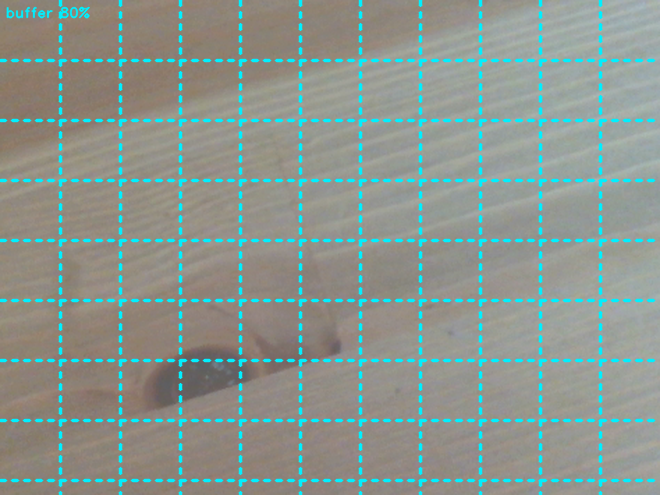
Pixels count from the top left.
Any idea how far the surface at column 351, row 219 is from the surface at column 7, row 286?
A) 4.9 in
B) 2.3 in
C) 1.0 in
B)
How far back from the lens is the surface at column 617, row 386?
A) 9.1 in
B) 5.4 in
B)
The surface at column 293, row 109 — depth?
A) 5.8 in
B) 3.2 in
A)
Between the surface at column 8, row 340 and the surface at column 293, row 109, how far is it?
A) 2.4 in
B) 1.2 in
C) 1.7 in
A)
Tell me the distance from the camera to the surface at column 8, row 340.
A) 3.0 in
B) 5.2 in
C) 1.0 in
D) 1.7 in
B)
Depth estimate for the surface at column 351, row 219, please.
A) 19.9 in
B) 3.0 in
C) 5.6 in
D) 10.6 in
C)
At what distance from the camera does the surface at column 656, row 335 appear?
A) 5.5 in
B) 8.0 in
A)
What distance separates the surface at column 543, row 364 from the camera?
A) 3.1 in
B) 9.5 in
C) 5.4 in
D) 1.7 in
C)
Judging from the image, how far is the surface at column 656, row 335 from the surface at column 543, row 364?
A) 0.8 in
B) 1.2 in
A)
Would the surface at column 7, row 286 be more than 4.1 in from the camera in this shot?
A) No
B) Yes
B)
